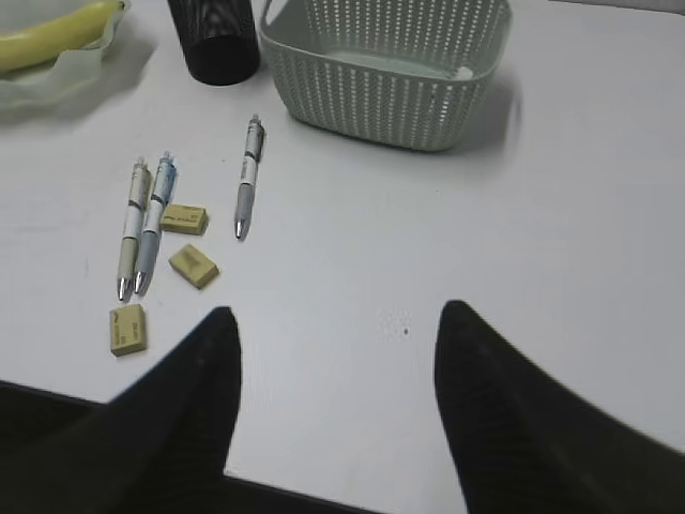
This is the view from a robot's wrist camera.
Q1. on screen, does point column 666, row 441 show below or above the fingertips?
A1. below

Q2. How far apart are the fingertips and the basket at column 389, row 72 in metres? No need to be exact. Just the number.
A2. 0.32

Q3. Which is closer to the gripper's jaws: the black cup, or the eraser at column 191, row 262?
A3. eraser

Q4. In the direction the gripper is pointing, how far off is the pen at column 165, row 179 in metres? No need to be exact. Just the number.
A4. 0.33

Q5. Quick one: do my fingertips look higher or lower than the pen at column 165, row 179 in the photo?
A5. lower

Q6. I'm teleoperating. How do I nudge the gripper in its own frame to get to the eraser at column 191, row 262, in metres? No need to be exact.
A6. 0.11 to the left / 0.11 down / 0.25 forward

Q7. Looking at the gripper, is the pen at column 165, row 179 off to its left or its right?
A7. left

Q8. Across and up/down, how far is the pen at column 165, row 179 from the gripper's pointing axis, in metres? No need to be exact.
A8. 0.14 to the left / 0.07 down

